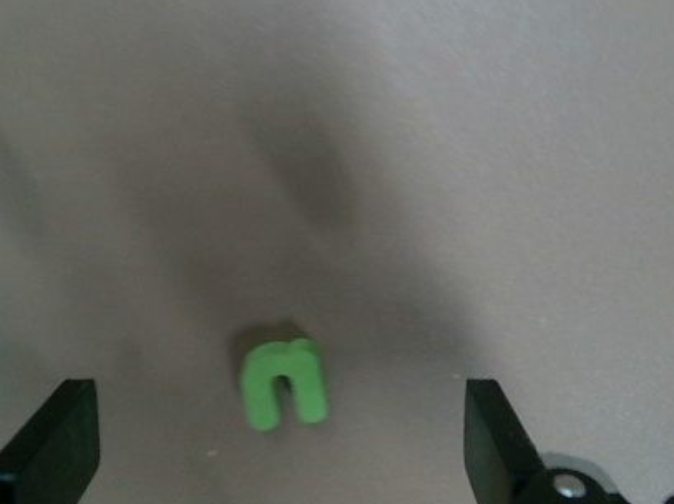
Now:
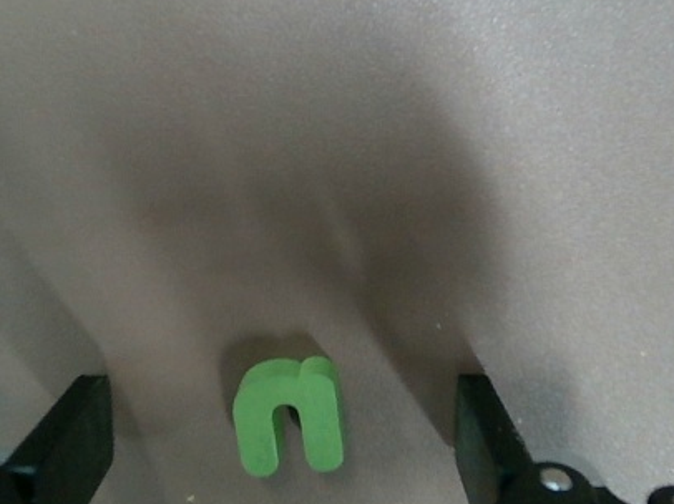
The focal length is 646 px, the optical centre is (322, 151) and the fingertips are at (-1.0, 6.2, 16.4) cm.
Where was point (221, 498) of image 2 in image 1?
[235, 450]
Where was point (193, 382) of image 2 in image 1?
[204, 361]
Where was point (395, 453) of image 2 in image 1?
[369, 407]
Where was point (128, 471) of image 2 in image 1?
[160, 434]
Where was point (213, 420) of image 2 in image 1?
[224, 390]
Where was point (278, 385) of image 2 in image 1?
[273, 361]
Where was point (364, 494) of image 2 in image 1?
[344, 440]
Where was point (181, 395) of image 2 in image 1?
[194, 372]
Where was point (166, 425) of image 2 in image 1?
[184, 396]
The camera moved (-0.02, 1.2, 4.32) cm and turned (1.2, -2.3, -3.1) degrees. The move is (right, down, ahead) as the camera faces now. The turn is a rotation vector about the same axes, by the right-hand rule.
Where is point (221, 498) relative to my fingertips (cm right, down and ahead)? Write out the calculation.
Match in image 1: (235, 450)
Lens distortion: small
With the camera's turn undone = (235, 450) rotated by (-1.2, 2.3, 3.1) degrees = (244, 461)
Disparity in y = 461 - 498 = -37 px
Pixels from centre = 461 - 151 = 310 px
Depth = (focal length * move down - pixels from centre * move ahead) / disparity = (646 * 1.2 - 310 * 4.32) / (-37) = (775.2 - 1339.2) / (-37) = -564 / (-37) = 15.2 cm
Right of the camera = (x - centre x) * depth / focal length = (221 - 322) * 15.2 / 646 = -2.4 cm
Down from the camera = (y - centre y) * depth / focal length = (498 - 151) * 15.2 / 646 = 8.2 cm
Offset = (right, down, depth) - fingertips = (-2.4, 8.2, 15.2) - (-1.0, 6.2, 16.4) = (-1.4, 2.0, -1.2) cm
If I closed now, would that point be between the fingertips? no
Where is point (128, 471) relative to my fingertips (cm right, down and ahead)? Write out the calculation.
Match in image 1: (160, 434)
Lens distortion: small
With the camera's turn undone = (160, 434) rotated by (-1.2, 2.3, 3.1) degrees = (171, 439)
Disparity in x = 171 - 128 = 43 px
Pixels from centre = 171 - 322 = -151 px
Depth = (focal length * move right - pixels from centre * move ahead) / disparity = (646 * (-0.02) - (-151) * 4.32) / 43 = (-12.92 - (-652.32)) / 43 = 639.4 / 43 = 14.9 cm
Right of the camera = (x - centre x) * depth / focal length = (128 - 322) * 14.9 / 646 = -4.5 cm
Down from the camera = (y - centre y) * depth / focal length = (471 - 151) * 14.9 / 646 = 7.4 cm
Offset = (right, down, depth) - fingertips = (-4.5, 7.4, 14.9) - (-1.0, 6.2, 16.4) = (-3.5, 1.2, -1.5) cm
If I closed now, would that point be between the fingertips? maybe
